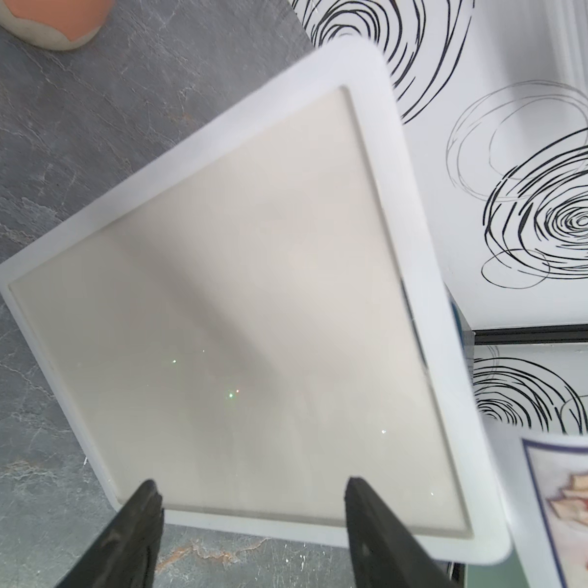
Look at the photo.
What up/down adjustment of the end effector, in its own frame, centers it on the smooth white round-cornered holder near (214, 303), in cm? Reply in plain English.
The up/down offset of the smooth white round-cornered holder near (214, 303) from the tool axis, in the gripper frame, is 2.5 centimeters up.
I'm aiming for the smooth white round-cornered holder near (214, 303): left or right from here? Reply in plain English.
To grasp the smooth white round-cornered holder near (214, 303), the jaws have to slide left.
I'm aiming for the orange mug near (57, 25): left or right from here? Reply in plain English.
To grasp the orange mug near (57, 25), the jaws have to slide left.
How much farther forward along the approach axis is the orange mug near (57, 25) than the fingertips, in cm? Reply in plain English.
Only counting the approach direction, the orange mug near (57, 25) is forward of the fingertip plane by 19.2 centimeters.
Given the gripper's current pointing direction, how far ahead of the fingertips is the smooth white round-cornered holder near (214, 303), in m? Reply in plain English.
Depth-wise, along the approach, the smooth white round-cornered holder near (214, 303) lies in front of the fingers by 0.057 meters.
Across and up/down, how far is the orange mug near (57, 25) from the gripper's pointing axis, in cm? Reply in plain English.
The sideways and vertical offset from the gripper's axis to the orange mug near (57, 25) is 12.1 centimeters left and 13.8 centimeters up.
